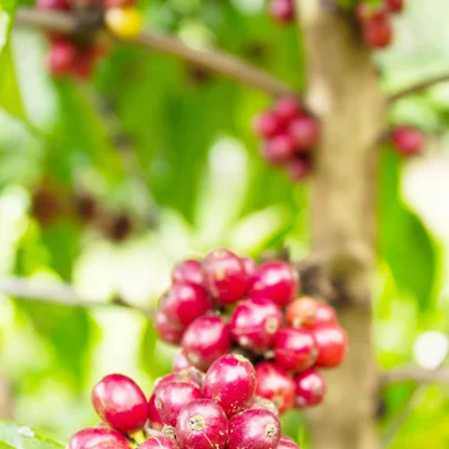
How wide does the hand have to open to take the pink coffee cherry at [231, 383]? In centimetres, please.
Approximately 1.1 cm
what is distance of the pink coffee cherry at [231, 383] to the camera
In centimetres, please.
Approximately 27.4 cm
